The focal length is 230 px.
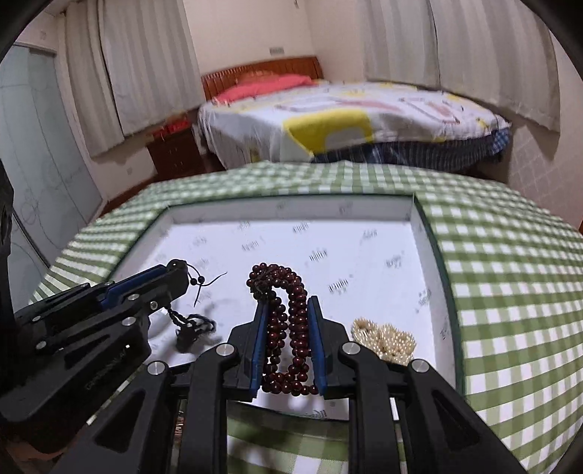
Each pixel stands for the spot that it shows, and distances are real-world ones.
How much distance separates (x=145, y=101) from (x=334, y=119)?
85.40 inches

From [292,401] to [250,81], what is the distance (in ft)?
7.484

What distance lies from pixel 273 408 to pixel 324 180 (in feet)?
1.126

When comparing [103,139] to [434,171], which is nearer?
[434,171]

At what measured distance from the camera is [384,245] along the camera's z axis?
0.700 feet

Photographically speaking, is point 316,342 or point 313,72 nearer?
point 316,342

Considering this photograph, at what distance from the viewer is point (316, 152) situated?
466 mm

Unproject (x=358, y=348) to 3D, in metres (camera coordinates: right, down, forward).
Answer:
(0.024, 0.040, 0.073)

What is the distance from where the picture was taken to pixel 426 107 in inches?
26.59

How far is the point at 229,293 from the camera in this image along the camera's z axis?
200mm

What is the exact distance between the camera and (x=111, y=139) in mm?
1587

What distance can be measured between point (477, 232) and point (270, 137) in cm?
44.7

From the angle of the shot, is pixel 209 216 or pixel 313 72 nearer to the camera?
pixel 209 216

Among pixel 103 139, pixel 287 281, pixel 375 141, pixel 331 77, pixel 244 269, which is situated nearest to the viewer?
pixel 287 281

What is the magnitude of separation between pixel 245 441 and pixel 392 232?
22.9 cm

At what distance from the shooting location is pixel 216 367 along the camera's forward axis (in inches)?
2.49

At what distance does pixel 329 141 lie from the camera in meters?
0.469

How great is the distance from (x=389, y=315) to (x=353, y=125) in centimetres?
44.7

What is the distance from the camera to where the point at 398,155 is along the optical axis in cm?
54.8

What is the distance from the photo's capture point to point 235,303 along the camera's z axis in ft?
0.621

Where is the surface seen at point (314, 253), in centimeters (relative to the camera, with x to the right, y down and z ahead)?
(2.2, 1.6, 22.2)

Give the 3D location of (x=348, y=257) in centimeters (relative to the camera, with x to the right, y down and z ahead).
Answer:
(5.4, 1.9, 21.0)

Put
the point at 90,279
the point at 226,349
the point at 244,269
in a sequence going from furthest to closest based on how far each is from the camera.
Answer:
the point at 90,279, the point at 244,269, the point at 226,349
